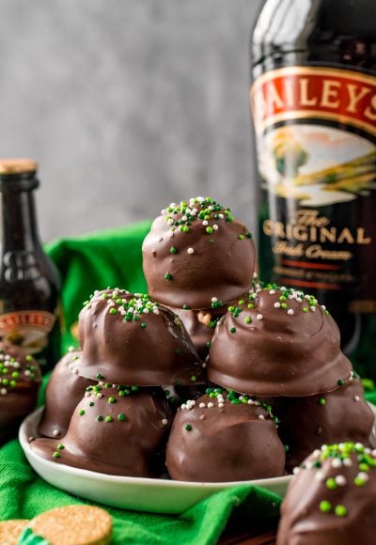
1. Looking at this photo, what's the depth of the stack of chocolate truffle at <234, 347>?
[a] 48.1cm
[b] 75.6cm
[c] 118.7cm
a
2. Measured from the camera, is the white ceramic plate farther than the surface at <275, 152>?
[a] Yes
[b] No
b
3. In this picture, how far from the camera is the chocolate truffle at <277, 345>?
[a] 24.8cm
[b] 47.5cm
[c] 6.8cm
[d] 13.0cm
b
4. Can you tell me whether the surface at <34, 341> or the surface at <52, 447> is closer to the camera?
[a] the surface at <52, 447>
[b] the surface at <34, 341>
a
5. How far away does the surface at <338, 277> sit from the point where this was shot?
[a] 62.8cm
[b] 44.3cm
a
